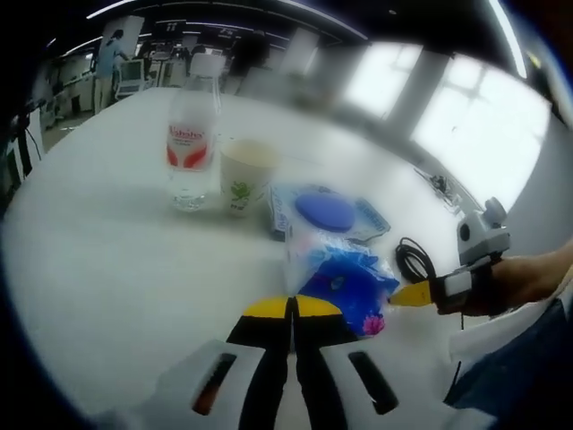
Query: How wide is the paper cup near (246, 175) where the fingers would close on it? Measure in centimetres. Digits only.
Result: 6.0
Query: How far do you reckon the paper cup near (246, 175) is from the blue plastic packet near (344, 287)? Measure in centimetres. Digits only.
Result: 14.4
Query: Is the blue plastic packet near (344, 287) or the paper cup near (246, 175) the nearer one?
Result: blue plastic packet
